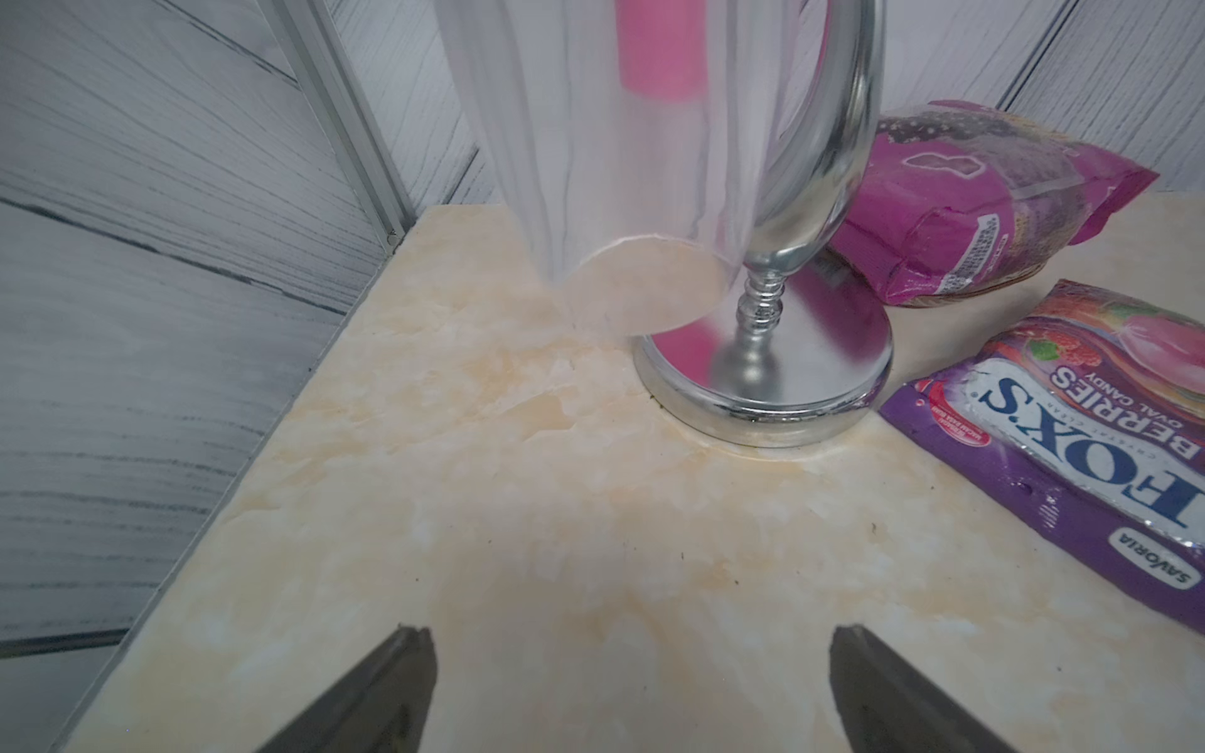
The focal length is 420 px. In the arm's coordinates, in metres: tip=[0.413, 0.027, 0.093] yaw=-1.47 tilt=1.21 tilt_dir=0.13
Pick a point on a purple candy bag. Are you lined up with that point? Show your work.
Purple candy bag: at (981, 192)
Where the gripper would land if it went straight down: (625, 694)
Error right in the image: about 0.197 m
Error up in the image: about 0.197 m
Image right, in the arm's axes = (cos(yaw), sin(yaw)) = (cos(-1.47), sin(-1.47)) = (0.101, -0.995)
Image up, in the arm's axes = (-sin(yaw), cos(yaw)) = (0.995, 0.101)
Move = error right * image right + error up * image up = 0.197 * (0.101, -0.995) + 0.197 * (0.995, 0.101) = (0.216, -0.176) m
New position = tip + move = (0.413, 0.027) + (0.216, -0.176) = (0.629, -0.149) m
Distance to move = sqrt(0.216^2 + (-0.176)^2) = 0.279 m
Lined up (within 0.02 m)? 0.279 >= 0.02, so no
